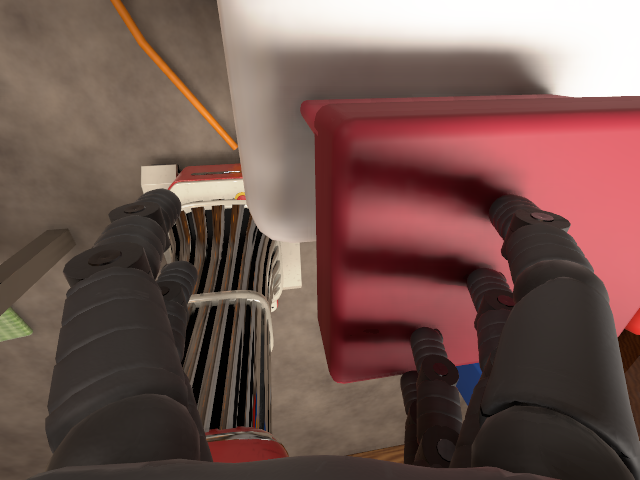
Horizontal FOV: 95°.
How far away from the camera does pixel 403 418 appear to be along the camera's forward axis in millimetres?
2137

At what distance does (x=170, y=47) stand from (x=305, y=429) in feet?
7.22

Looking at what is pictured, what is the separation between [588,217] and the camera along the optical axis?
13.7cm

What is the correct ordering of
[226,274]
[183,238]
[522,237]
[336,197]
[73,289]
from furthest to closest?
1. [183,238]
2. [226,274]
3. [336,197]
4. [522,237]
5. [73,289]

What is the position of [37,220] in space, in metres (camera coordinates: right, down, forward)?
(-0.993, -0.069, 1.032)

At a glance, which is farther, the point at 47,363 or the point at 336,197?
the point at 47,363

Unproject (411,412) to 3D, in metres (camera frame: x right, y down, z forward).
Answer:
(0.048, 0.090, 0.153)

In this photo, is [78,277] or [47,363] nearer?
[78,277]

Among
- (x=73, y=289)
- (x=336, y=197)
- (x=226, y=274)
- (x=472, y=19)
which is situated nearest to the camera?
(x=73, y=289)

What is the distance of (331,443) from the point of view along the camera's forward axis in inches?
84.68

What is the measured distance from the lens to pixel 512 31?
0.661 ft

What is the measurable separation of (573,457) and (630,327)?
1288mm

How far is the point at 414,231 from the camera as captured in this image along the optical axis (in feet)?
0.41

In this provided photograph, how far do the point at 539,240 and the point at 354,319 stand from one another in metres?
0.09

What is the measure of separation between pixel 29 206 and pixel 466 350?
1375 mm

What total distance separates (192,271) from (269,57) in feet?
0.47

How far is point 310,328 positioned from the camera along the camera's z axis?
1.52 metres

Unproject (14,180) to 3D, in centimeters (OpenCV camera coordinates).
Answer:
(-99.7, -19.4, 95.8)

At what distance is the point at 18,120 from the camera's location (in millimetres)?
879

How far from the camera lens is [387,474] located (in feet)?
0.11

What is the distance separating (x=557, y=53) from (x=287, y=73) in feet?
0.65

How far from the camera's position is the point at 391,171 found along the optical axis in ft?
0.36

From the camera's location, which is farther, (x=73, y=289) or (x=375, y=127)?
(x=375, y=127)
